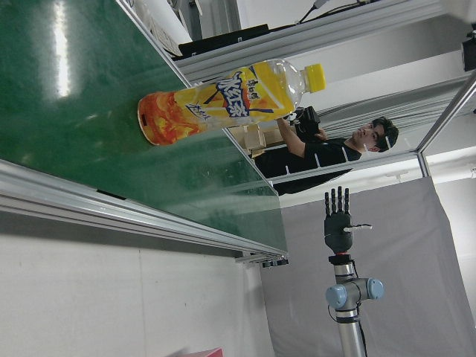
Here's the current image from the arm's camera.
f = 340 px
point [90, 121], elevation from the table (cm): 0.0
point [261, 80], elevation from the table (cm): 15.4
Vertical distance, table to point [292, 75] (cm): 18.8
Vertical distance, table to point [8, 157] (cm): 0.0
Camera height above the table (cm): 19.3
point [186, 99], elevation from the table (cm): 6.5
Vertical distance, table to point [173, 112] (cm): 4.7
